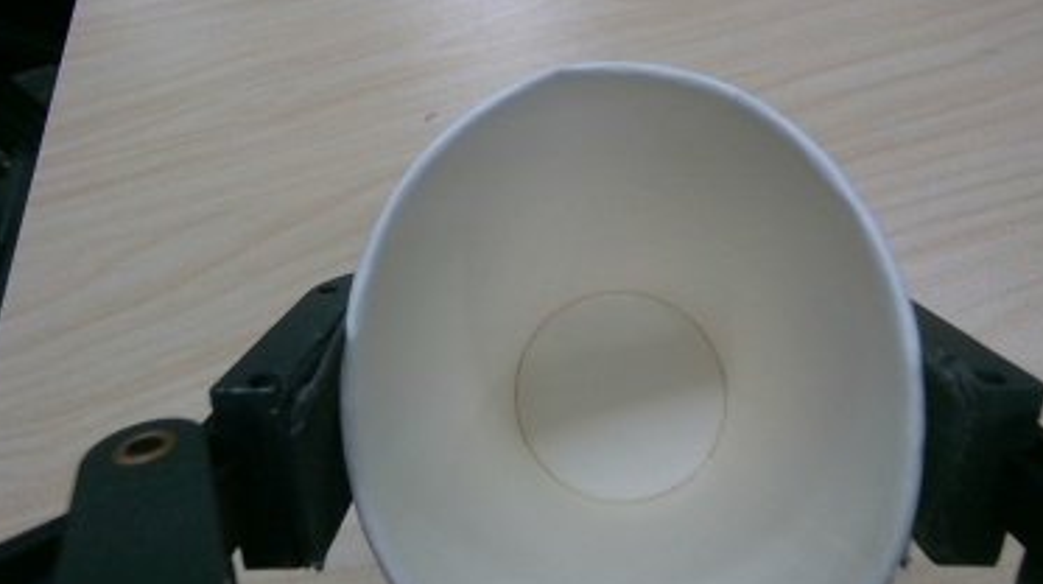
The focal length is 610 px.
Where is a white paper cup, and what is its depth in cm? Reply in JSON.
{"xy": [633, 395], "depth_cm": 14.1}
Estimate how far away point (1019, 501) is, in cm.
6.4
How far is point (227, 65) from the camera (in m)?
0.252
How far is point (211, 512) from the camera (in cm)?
5.4
